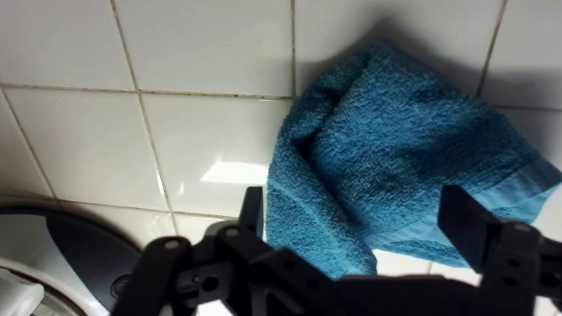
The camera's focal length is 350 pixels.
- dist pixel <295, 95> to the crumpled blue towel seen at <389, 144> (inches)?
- 2.6in
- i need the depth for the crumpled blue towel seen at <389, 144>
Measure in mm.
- 206mm
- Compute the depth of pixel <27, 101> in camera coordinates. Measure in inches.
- 10.6in
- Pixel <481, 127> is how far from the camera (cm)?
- 18.7cm
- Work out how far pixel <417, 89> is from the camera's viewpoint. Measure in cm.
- 18.6cm
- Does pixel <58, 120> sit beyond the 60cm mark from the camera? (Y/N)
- N
